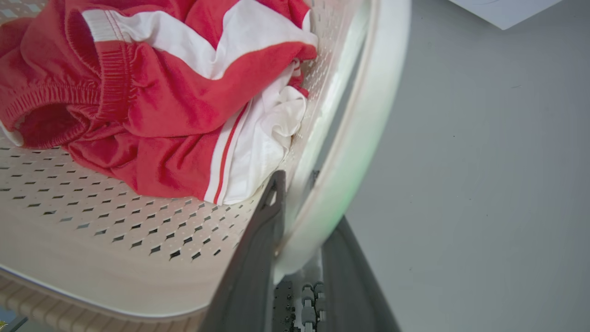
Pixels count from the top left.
The distance between the lens and pixel [74, 68] is 19 centimeters.
In this image, the depth of pixel [541, 88] is roughly 41 centimeters.
The z-distance from the camera to pixel [85, 115] is 19 centimeters.
From where the picture was taken, pixel [141, 75] is about 18 centimeters away.
The range from the camera to pixel [175, 187] is 20 centimeters.
